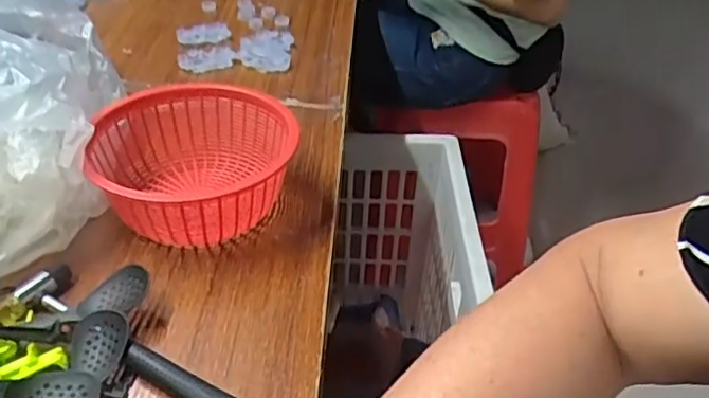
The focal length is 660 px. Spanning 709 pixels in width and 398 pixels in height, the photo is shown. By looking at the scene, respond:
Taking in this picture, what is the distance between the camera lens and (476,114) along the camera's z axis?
1214 mm

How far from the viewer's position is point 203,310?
1.673 ft

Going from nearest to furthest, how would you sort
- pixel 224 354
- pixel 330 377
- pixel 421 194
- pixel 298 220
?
pixel 224 354
pixel 298 220
pixel 421 194
pixel 330 377

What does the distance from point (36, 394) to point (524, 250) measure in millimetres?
1255

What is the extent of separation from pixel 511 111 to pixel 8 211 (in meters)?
0.932

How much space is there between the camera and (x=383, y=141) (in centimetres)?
105.3

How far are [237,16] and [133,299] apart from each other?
0.563 meters

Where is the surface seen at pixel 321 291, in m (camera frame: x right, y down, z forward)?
(-0.027, 0.075, 0.532)

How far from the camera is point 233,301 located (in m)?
0.518

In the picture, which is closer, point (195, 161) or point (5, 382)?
point (5, 382)

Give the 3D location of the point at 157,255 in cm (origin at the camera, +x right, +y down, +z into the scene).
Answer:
(-16.8, 4.8, 55.9)

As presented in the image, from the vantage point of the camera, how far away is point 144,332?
0.490m

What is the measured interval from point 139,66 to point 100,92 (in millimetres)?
213

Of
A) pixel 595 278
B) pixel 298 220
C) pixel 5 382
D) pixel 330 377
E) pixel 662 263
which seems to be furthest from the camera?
pixel 330 377

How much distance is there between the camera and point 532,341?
1.119 ft

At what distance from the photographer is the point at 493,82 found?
1.182 m

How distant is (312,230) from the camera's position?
57.9 centimetres

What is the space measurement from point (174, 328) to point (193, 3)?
2.060ft

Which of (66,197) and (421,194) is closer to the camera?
(66,197)

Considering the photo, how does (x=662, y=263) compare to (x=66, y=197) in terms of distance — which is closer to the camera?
(x=662, y=263)

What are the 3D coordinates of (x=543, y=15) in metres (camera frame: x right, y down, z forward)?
(0.298, -0.290, 1.035)

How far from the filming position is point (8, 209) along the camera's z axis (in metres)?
0.510

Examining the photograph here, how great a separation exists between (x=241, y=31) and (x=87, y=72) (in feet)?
1.029
